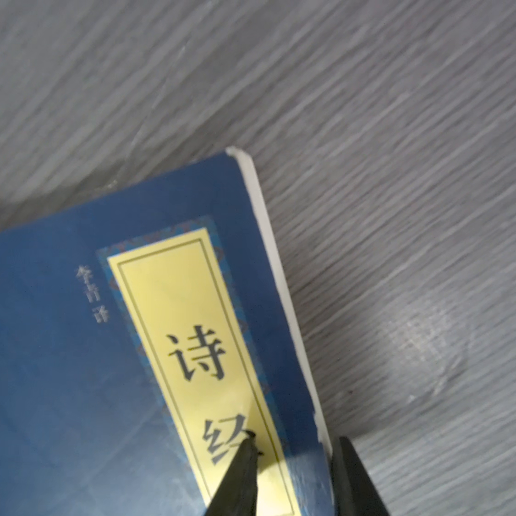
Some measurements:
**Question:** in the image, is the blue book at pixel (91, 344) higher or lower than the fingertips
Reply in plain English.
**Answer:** The blue book at pixel (91, 344) is higher in the image.

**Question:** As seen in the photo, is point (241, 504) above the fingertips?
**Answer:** No.

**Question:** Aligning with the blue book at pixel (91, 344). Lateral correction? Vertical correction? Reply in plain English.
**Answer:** You point straight at the blue book at pixel (91, 344) after moving 5.7 cm to the left and 3.2 cm up.

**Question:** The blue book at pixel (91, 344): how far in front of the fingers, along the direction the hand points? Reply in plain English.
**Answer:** Counting only the direction the gripper points, the blue book at pixel (91, 344) is ahead of the jaw tips by 0.9 cm.

